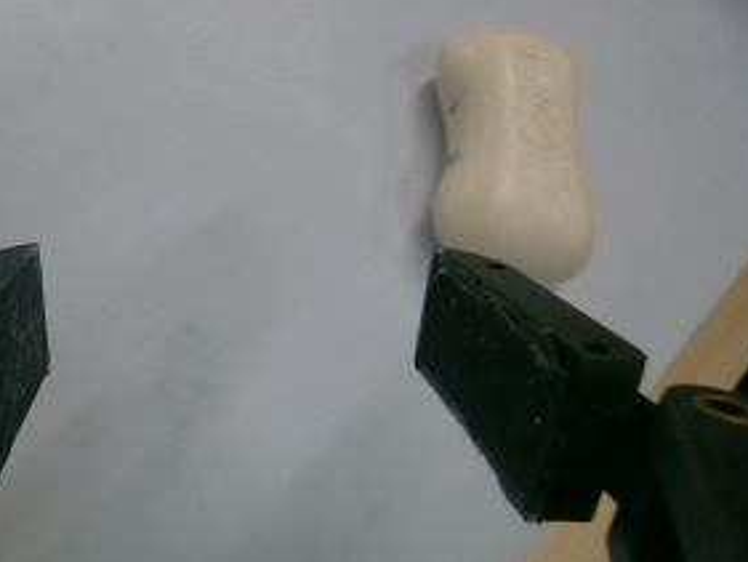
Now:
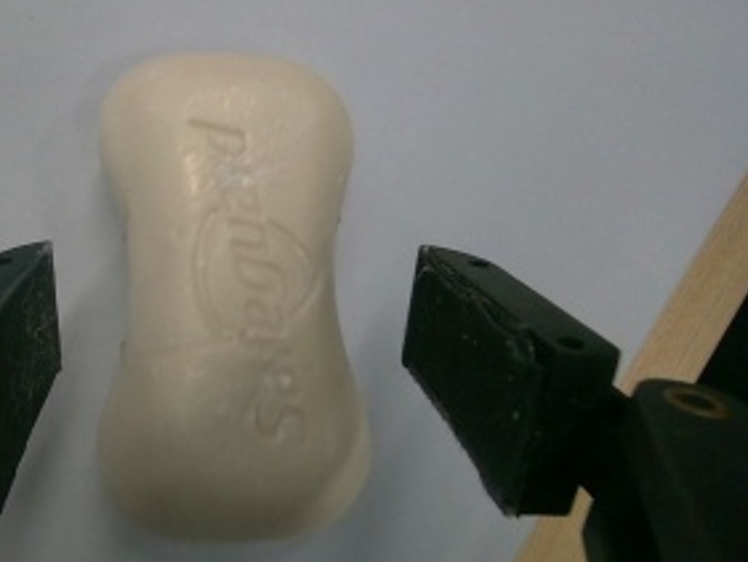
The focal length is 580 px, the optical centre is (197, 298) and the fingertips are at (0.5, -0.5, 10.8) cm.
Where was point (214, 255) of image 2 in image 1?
[525, 106]
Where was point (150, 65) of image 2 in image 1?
[477, 25]
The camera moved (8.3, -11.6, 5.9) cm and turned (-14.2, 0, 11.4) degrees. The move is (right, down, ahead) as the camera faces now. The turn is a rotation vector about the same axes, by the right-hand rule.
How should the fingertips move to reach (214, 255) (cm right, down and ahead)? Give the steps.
In image 1: (525, 106)
Lens distortion: small
Corrected for the turn = (525, 106) rotated by (14.2, 0, -11.4) degrees = (505, -145)
Parallax in y = -145 - 255 = -400 px
Pixels from centre = -145 - 298 = -443 px
Depth = (focal length · move down - pixels from centre · move ahead) / parallax = (580 · (-11.6) - (-443) · 5.9) / (-400) = (-6728 - (-2613.7)) / (-400) = -4114.3 / (-400) = 10.3 cm
Right of the camera = (x - centre x) · depth / focal length = (214 - 197) · 10.3 / 580 = 0.3 cm
Down from the camera = (y - centre y) · depth / focal length = (255 - 298) · 10.3 / 580 = -0.8 cm
From the fingertips = (right, down, depth) - fingertips = (0.3, -0.8, 10.3) - (0.5, -0.5, 10.8) = (-0.2, -0.3, -0.5) cm
Between the fingers? yes
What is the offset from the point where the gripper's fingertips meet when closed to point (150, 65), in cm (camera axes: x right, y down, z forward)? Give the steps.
In image 1: (477, 25)
Lens distortion: small
Corrected for the turn = (477, 25) rotated by (14.2, 0, -11.4) degrees = (442, -242)
Parallax in y = -242 - 65 = -307 px
Pixels from centre = -242 - 298 = -540 px
Depth = (focal length · move down - pixels from centre · move ahead) / parallax = (580 · (-11.6) - (-540) · 5.9) / (-307) = (-6728 - (-3186)) / (-307) = -3542 / (-307) = 11.5 cm
Right of the camera = (x - centre x) · depth / focal length = (150 - 197) · 11.5 / 580 = -0.9 cm
Down from the camera = (y - centre y) · depth / focal length = (65 - 298) · 11.5 / 580 = -4.6 cm
From the fingertips = (right, down, depth) - fingertips = (-0.9, -4.6, 11.5) - (0.5, -0.5, 10.8) = (-1.4, -4.1, 0.7) cm
Between the fingers? no
